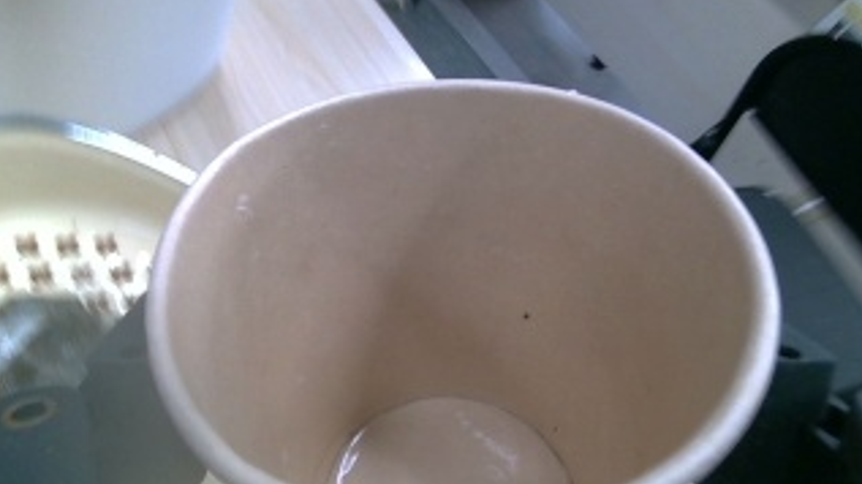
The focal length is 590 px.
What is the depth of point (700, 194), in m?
0.075
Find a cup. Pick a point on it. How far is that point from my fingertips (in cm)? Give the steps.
Where the fingertips would meet: pixel (421, 284), depth ≈ 11.2 cm
Cup: pixel (460, 300), depth ≈ 12.5 cm
Ahead = object depth - fingertip depth = 12.5 - 11.2 = 1.3 cm
Right of the fingertips ≈ 1.0 cm
Down from the fingertips ≈ 0.4 cm
Distance = √(ahead² + right² + down²) = √(1.3² + 1.0² + 0.4²) = 1.7 cm
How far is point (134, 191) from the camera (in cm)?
18.2
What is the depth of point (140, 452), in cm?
7.2
